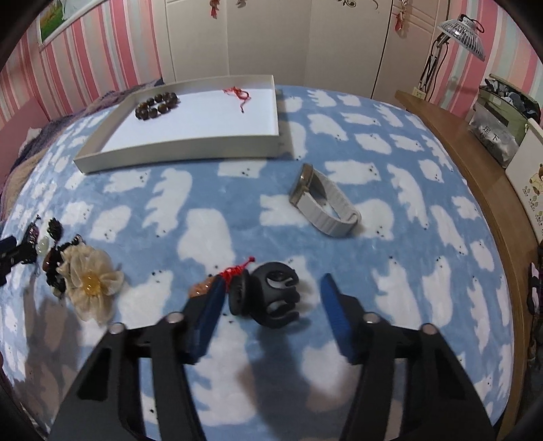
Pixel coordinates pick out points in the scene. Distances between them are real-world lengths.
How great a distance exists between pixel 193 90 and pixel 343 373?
52.0cm

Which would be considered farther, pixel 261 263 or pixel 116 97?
pixel 116 97

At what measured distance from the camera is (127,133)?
0.291 meters

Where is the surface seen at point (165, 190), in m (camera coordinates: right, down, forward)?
(-0.125, -0.038, 0.220)

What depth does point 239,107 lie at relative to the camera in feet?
1.065

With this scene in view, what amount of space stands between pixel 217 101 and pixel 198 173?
0.661 ft

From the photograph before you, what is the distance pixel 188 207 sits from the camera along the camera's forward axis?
0.207m

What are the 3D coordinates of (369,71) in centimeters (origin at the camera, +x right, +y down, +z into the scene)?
(53.3, -82.5, 82.1)

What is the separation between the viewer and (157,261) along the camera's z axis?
17.3 centimetres

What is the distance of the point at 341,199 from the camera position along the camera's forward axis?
20.3 centimetres

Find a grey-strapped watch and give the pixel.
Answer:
(322, 204)

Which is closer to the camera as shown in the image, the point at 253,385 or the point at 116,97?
the point at 253,385

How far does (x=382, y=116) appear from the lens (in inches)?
13.47

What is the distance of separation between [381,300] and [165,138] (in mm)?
350

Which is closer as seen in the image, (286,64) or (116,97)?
(286,64)

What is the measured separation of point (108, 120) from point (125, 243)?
0.977ft

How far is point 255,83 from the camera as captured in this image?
0.361m

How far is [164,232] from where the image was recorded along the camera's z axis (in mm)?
190
